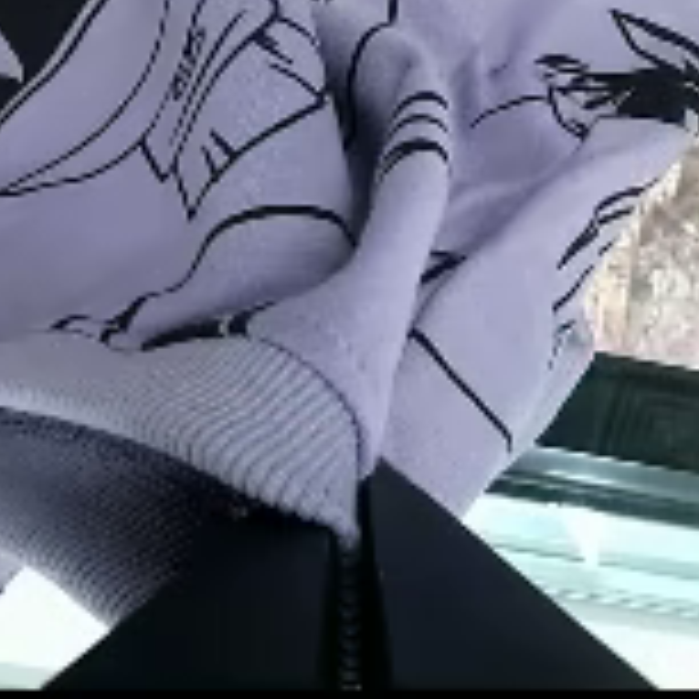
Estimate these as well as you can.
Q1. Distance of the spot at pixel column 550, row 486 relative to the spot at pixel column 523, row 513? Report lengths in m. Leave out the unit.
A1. 0.015

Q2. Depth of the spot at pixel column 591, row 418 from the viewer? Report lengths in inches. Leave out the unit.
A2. 14.6

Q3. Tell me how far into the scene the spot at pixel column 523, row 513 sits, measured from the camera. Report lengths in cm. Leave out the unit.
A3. 38.6

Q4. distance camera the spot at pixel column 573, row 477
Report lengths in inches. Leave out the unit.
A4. 15.0

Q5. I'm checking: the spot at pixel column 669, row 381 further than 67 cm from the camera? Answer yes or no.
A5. No.

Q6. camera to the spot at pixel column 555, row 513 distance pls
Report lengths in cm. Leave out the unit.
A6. 38.6

